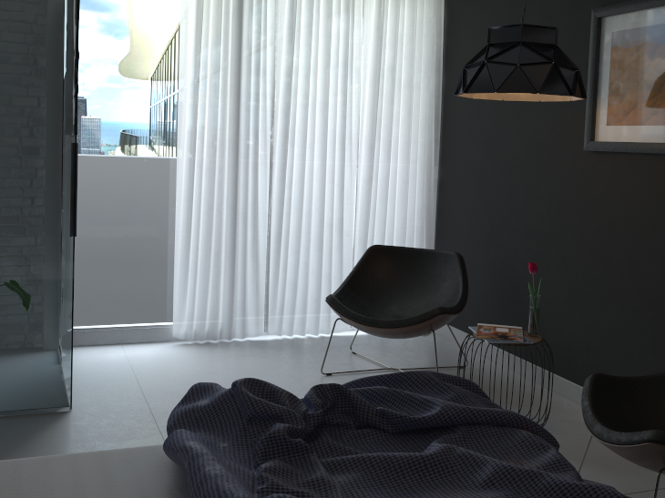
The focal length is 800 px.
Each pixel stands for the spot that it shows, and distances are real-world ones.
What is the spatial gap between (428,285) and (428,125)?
1.25 meters

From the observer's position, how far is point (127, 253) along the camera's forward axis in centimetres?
511

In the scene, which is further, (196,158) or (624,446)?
(196,158)

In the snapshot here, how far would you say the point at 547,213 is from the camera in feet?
14.8

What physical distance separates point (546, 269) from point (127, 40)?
2865mm

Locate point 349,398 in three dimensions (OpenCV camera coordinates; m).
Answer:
(0.05, 0.41, 2.25)

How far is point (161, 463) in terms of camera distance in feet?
7.29

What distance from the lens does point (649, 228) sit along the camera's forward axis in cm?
375

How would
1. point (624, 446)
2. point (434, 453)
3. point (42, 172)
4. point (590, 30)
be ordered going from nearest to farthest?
point (434, 453) < point (624, 446) < point (42, 172) < point (590, 30)

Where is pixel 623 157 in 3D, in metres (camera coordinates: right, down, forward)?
(1.43, -0.45, 3.91)

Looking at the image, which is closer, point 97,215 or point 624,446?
point 624,446

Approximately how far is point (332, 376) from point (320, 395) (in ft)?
7.73

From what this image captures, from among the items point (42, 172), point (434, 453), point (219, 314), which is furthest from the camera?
point (219, 314)

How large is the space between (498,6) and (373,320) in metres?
2.12

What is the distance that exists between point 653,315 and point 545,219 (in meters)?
0.95

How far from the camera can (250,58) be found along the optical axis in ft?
16.7

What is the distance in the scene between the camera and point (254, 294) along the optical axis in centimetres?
530

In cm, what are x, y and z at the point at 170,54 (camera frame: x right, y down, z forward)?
(-102, -123, 503)

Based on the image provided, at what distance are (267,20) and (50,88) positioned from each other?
185cm

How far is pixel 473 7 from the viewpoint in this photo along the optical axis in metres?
5.20

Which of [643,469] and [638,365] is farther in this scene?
[638,365]

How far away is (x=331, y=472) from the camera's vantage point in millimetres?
1993

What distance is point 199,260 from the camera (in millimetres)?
5191
